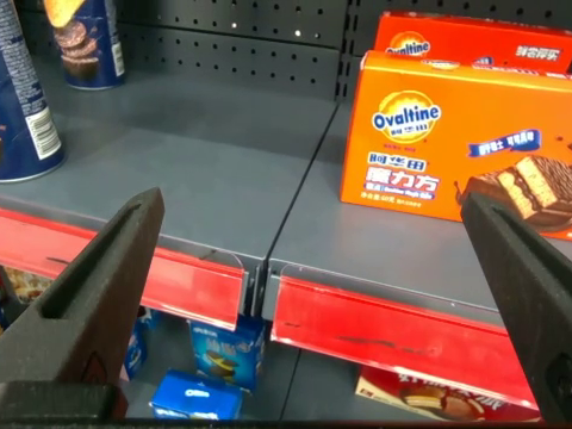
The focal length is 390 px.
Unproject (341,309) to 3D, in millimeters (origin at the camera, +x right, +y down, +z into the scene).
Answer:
(33, 56, 230)

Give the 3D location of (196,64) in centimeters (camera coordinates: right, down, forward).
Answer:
(-11.0, -18.4, 48.0)

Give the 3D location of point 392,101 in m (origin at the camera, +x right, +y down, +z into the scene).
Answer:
(0.065, -0.069, 0.237)

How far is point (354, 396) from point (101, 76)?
0.562m

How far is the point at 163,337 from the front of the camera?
0.661 meters

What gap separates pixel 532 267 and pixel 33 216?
30.8 centimetres

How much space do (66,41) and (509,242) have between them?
45.9 cm

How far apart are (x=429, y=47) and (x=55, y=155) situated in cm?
34.1

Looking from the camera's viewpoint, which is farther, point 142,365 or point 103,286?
point 142,365

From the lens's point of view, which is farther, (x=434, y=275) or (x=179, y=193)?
(x=179, y=193)

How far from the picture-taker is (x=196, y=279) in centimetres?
25.1

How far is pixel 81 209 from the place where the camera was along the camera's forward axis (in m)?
0.276

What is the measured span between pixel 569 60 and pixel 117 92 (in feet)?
1.494

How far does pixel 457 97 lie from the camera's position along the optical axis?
0.747ft

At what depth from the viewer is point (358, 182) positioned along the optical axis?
0.276m

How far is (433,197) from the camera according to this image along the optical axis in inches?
10.68

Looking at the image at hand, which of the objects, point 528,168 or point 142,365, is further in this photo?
point 142,365

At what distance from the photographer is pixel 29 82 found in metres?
0.271

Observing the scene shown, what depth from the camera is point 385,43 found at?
14.66 inches

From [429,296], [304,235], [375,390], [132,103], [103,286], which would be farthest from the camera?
[375,390]

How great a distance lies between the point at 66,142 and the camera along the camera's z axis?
35.3 centimetres

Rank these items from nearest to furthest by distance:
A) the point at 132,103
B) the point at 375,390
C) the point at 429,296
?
1. the point at 429,296
2. the point at 132,103
3. the point at 375,390

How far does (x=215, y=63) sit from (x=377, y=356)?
1.267ft
